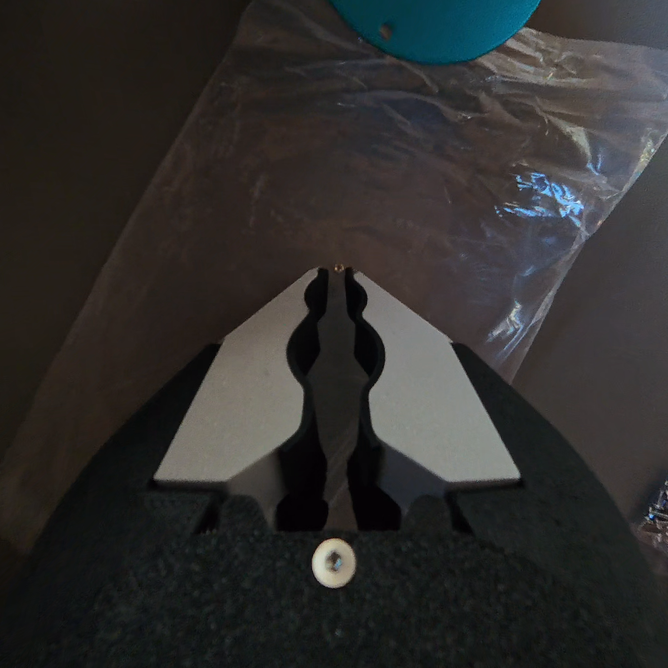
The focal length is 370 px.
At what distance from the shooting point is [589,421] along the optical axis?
0.17 m

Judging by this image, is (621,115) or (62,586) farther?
(621,115)

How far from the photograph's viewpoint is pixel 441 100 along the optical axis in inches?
5.98

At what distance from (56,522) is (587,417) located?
0.19 metres

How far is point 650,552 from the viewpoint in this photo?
0.17 m

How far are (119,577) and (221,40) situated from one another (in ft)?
0.61

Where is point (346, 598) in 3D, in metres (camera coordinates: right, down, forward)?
(0.002, 0.033, 0.049)

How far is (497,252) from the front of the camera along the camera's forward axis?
158 mm

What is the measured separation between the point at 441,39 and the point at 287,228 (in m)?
0.09

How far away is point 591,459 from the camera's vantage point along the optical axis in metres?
0.17

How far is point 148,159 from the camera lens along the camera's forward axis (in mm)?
152

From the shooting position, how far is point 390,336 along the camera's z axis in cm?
9.7

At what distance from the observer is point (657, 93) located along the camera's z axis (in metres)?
0.15

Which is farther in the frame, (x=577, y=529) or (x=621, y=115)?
(x=621, y=115)

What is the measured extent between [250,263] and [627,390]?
177 mm

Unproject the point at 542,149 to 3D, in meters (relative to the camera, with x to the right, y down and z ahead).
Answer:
(0.092, -0.083, 0.154)

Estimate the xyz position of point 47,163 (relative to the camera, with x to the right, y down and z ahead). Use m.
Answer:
(-0.121, -0.073, 0.152)

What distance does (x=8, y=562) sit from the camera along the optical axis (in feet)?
0.54

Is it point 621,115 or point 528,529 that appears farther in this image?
point 621,115

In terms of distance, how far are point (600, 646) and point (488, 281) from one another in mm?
135

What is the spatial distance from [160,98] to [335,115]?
0.245 feet
